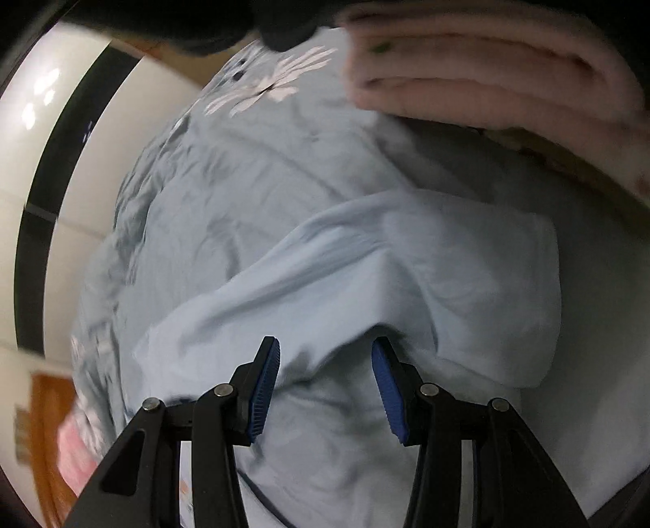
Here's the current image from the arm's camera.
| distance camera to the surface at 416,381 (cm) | 8.3 |
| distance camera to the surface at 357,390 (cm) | 12.9 |
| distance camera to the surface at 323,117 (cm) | 19.1 |
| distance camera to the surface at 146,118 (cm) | 91.3 |
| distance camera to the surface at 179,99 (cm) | 97.5 |
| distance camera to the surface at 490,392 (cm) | 8.8 |
